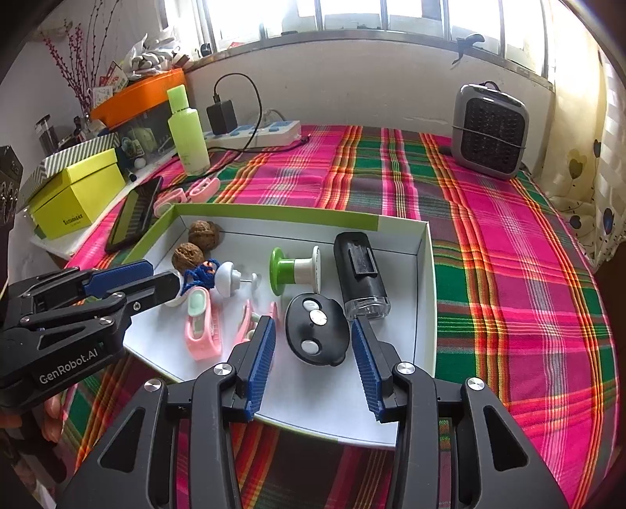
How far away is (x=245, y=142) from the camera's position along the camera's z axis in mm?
380

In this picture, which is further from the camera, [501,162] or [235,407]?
[501,162]

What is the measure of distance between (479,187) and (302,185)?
0.24m

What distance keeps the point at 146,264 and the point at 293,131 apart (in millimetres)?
337

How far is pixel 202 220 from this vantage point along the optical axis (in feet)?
0.67

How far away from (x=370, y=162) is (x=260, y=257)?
210 mm

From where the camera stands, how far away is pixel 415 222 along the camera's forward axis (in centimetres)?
16.3

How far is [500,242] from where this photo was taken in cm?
18.6

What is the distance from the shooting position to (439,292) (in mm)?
161

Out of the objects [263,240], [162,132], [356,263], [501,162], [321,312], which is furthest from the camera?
[162,132]

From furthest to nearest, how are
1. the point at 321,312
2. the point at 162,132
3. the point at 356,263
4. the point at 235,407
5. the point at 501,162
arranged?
1. the point at 162,132
2. the point at 501,162
3. the point at 356,263
4. the point at 321,312
5. the point at 235,407

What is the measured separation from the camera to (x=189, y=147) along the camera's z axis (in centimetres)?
31.1

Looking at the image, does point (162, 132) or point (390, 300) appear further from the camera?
point (162, 132)

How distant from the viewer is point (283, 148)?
366 millimetres

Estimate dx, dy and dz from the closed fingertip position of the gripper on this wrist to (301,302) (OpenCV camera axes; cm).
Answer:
(-0.6, -1.3, 1.1)

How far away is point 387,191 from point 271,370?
21.3cm

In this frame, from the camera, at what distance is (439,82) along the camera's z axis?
356mm

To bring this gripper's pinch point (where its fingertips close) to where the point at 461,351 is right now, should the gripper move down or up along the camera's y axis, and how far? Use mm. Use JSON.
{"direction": "down", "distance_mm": 21}

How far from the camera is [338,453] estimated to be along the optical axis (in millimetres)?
101

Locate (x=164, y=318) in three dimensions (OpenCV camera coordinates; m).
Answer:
(-0.120, 0.046, 0.168)

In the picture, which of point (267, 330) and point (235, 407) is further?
point (267, 330)

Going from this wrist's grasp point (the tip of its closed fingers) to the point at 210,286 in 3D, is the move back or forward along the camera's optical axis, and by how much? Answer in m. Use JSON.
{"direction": "forward", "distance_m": 0.040}

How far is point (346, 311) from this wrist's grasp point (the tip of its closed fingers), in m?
0.03

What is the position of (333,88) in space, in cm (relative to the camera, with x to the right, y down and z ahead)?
(5.1, -39.2, 43.8)

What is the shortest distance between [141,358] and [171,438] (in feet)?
0.28

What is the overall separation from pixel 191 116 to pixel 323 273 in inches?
12.41

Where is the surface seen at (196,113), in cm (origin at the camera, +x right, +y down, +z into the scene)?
(-17.7, -23.0, 29.0)
